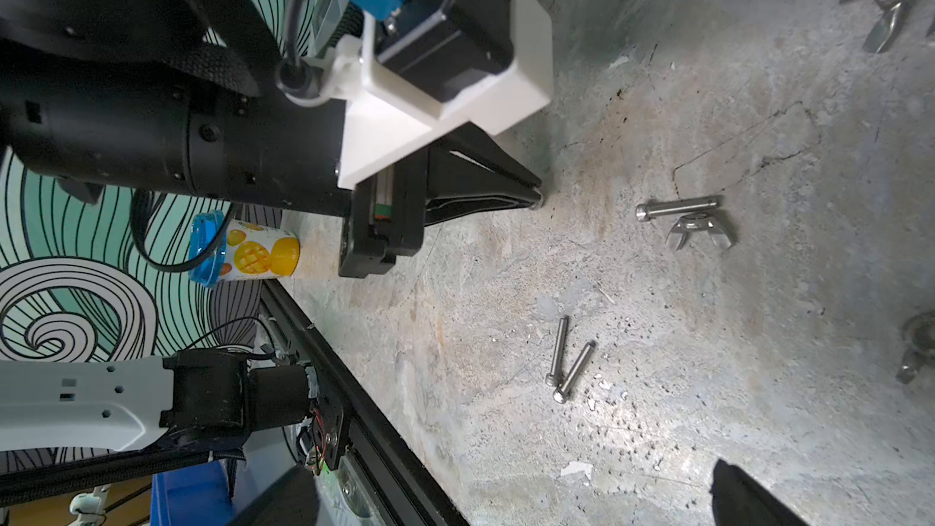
What is the fingertip distance to the silver screw at column 562, row 390? A rough figure will do. Tell me briefly. My estimate: 13 cm.
